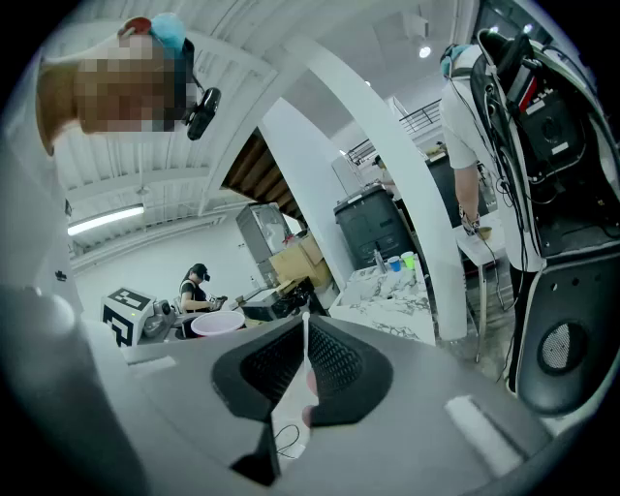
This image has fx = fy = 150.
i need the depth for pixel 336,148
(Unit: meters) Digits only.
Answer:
3.11
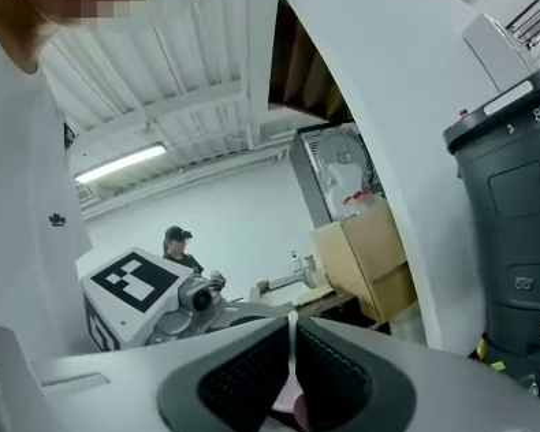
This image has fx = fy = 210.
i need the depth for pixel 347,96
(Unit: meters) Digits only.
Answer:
0.75
